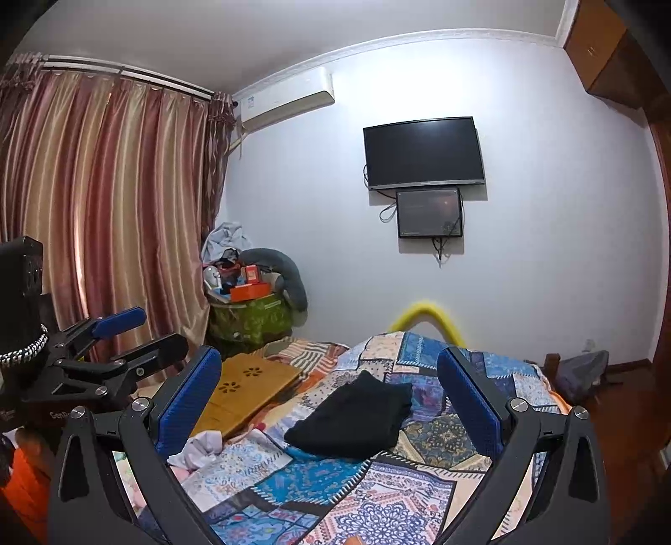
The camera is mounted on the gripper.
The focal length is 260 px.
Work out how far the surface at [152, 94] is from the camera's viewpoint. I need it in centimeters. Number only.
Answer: 130.2
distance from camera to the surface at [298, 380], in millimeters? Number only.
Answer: 1023
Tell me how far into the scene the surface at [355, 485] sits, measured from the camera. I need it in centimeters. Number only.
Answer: 34.5
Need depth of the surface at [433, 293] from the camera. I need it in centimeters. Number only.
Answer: 155.4
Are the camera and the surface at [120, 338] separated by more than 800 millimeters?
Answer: Yes
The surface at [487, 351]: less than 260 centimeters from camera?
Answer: Yes
